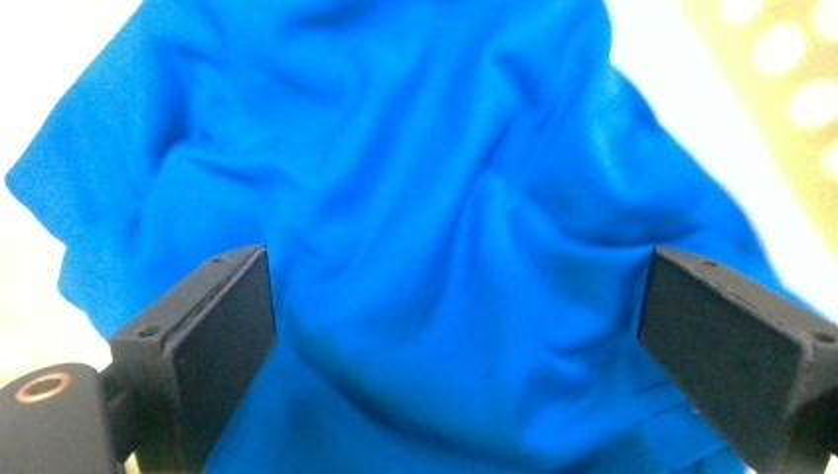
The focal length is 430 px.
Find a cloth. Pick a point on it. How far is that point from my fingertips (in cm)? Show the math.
Where the fingertips would meet: at (455, 265), depth ≈ 11.4 cm
Cloth: at (425, 226), depth ≈ 9.5 cm
Forward = object depth - fingertip depth = 9.5 - 11.4 = -1.9 cm
Right of the fingertips ≈ -0.8 cm
Down from the fingertips ≈ -1.0 cm
Distance = √(forward² + right² + down²) = √((-1.9)² + (-0.8)² + (-1.0)²) = 2.3 cm
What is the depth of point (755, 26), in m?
0.105
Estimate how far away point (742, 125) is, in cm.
11.4
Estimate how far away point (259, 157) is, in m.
0.098
